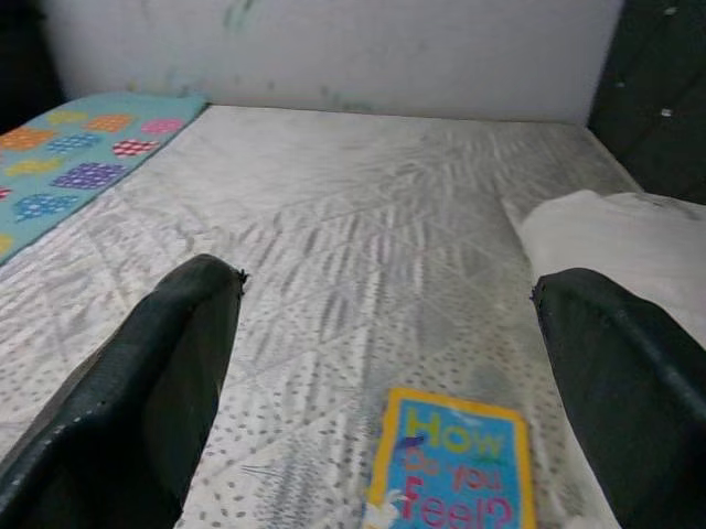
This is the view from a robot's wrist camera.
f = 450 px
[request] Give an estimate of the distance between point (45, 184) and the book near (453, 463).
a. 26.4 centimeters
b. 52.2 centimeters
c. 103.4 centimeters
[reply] c
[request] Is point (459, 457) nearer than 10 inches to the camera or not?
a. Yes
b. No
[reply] b
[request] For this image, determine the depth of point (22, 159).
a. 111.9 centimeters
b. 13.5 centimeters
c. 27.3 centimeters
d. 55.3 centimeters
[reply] a
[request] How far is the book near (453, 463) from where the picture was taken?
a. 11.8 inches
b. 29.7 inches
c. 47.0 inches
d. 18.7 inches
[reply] d
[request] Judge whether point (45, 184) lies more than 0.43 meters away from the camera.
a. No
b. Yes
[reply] b
